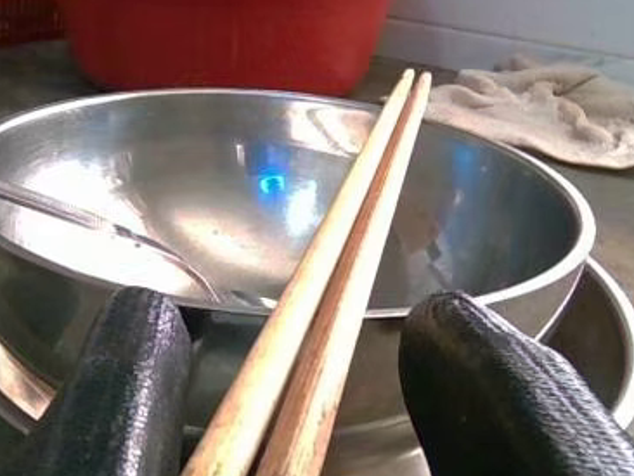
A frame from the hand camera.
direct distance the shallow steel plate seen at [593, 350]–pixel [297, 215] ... 9.2 cm
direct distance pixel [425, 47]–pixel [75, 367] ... 58.7 cm
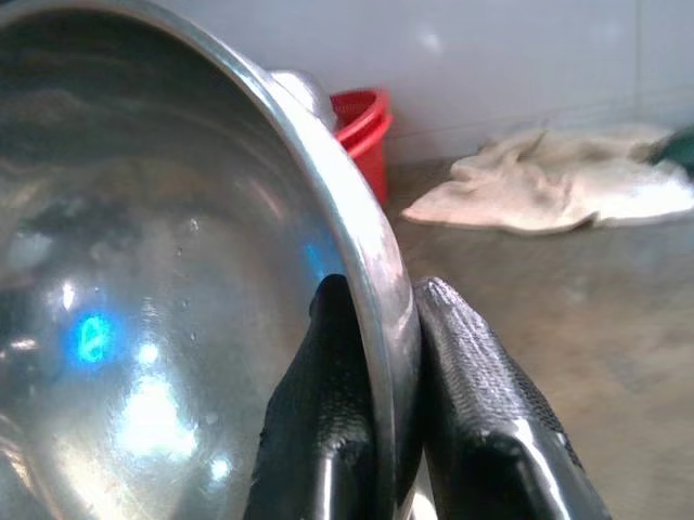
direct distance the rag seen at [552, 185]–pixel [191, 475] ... 37.2 cm
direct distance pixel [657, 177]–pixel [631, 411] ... 23.4 cm
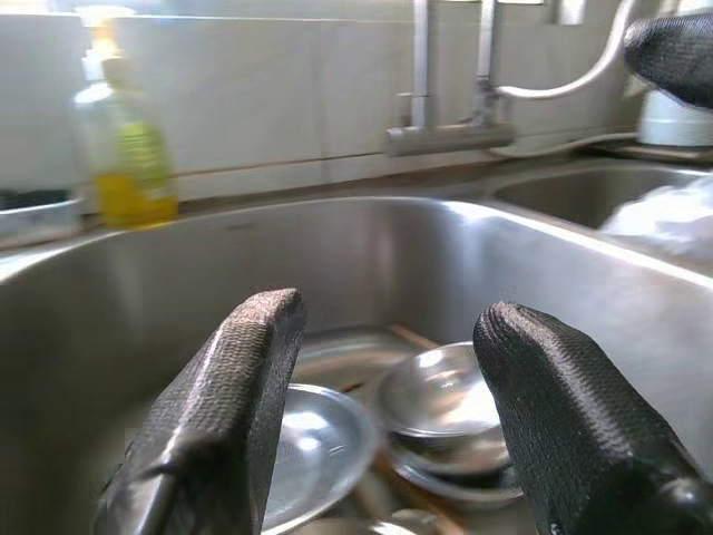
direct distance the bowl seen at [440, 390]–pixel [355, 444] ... 9.7 cm
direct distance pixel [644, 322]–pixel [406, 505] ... 23.0 cm
